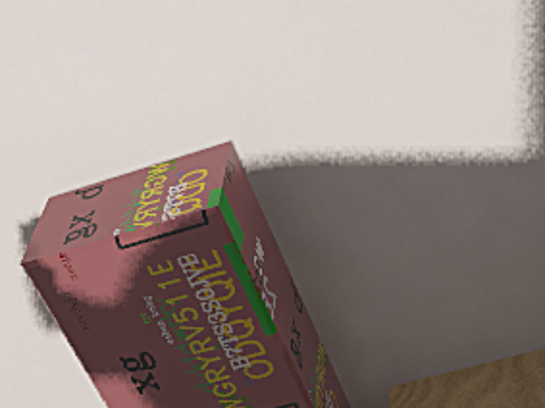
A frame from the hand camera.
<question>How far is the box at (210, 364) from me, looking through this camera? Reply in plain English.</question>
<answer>Relative to the camera, the box at (210, 364) sits at a depth of 7.3 inches.</answer>
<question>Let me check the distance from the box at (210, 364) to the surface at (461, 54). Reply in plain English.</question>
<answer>The actual distance between the box at (210, 364) and the surface at (461, 54) is close to 2.5 inches.</answer>
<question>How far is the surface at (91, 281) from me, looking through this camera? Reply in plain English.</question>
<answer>The depth at the surface at (91, 281) is 7.0 inches.</answer>
